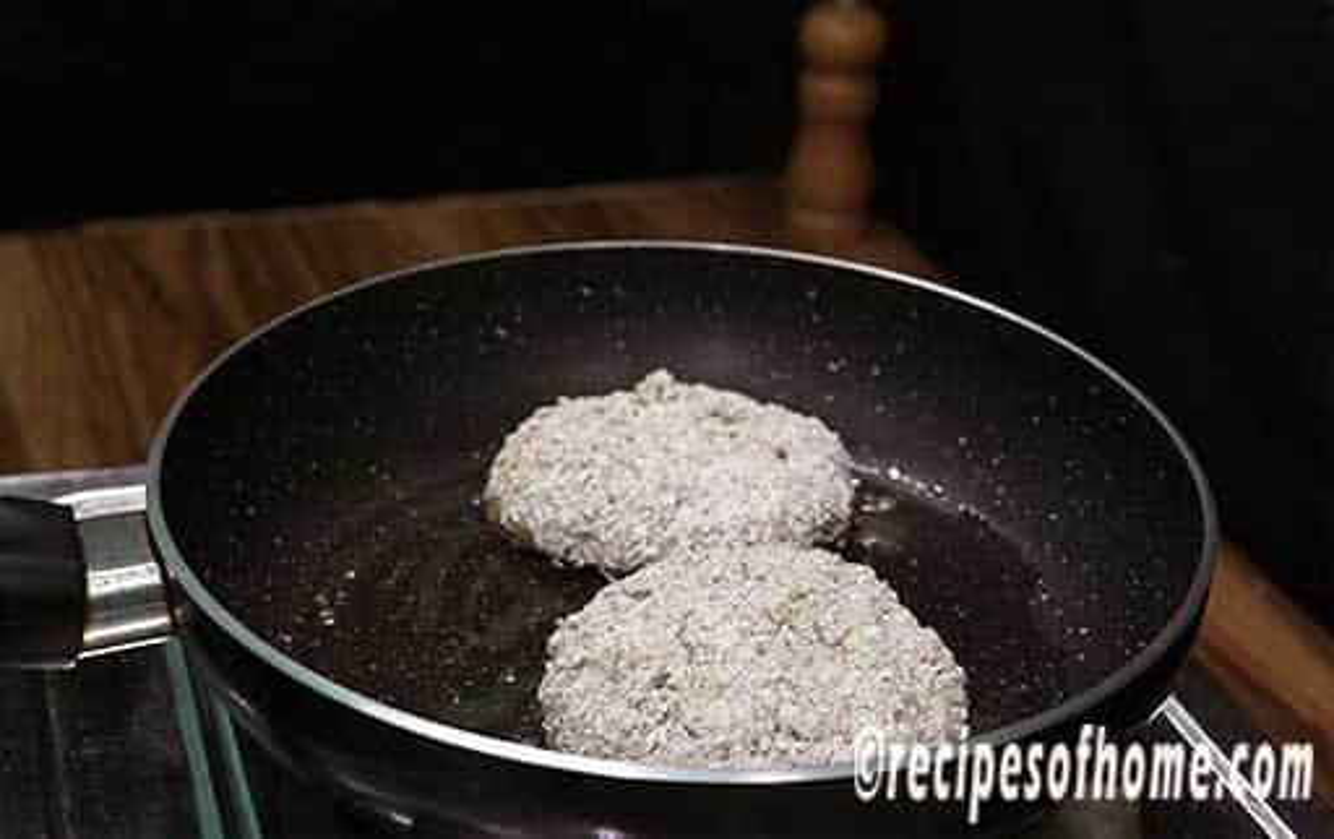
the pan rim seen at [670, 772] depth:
0.486 m.
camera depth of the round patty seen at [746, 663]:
0.574 m.
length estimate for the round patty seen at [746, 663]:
0.098 m.
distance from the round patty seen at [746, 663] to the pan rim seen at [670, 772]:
0.091 m.
